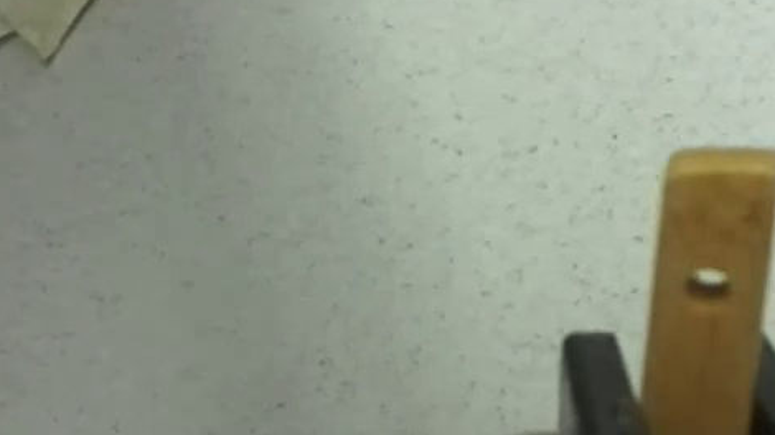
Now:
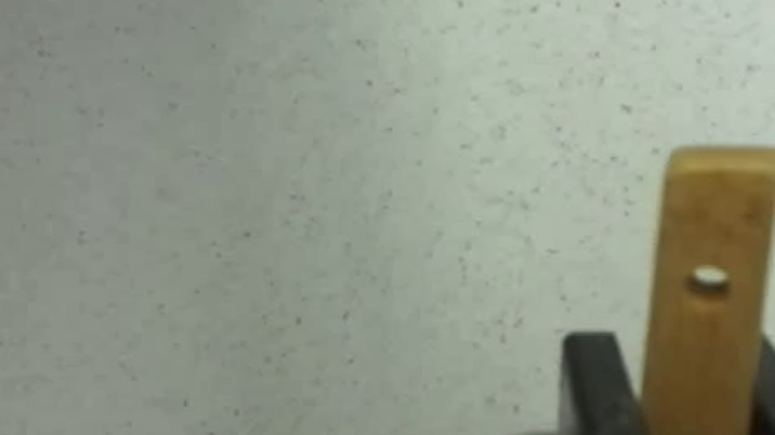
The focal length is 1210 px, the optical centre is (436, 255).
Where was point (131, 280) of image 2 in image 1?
out of view
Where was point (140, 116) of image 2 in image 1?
[158, 297]
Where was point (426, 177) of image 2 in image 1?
[450, 328]
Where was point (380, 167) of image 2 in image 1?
[403, 323]
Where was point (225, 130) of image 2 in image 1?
[244, 303]
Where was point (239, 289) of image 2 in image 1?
out of view
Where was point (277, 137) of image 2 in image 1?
[297, 304]
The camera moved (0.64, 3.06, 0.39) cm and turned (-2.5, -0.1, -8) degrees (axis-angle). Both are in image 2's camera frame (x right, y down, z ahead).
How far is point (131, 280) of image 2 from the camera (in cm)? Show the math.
Match in image 1: out of view, so can't triangulate
Estimated depth ≈ 40.2 cm
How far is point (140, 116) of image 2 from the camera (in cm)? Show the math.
Match in image 1: (158, 297)
Lens distortion: small
Without the rotation = (158, 297) rotated by (2.5, 0.1, 8) degrees = (161, 205)
Shift in y = 205 − 116 = 89 px
Pixels from centre = 205 − 255 = -50 px
Depth = (focal length × move down − pixels from centre × move ahead) ÷ shift = (1210 × 3.06 − (-50) × 0.39) ÷ 89 = (3702.6 − (-19.5)) ÷ 89 = 3722.1 ÷ 89 = 41.8 cm
